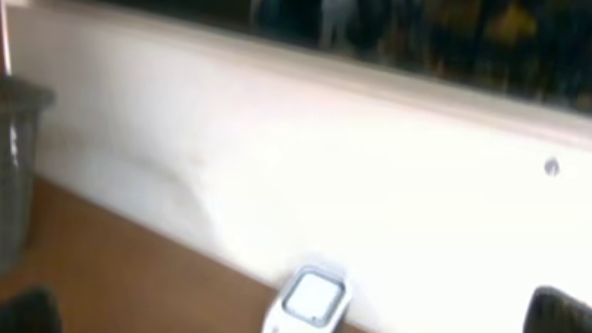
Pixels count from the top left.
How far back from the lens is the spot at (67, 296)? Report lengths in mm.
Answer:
721
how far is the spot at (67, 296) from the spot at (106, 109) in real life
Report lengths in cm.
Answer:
36.7
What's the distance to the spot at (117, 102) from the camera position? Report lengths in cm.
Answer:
90.3
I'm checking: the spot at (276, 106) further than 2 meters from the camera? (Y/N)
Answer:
N
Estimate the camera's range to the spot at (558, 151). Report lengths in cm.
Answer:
56.7
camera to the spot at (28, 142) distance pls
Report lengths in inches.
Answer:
26.7
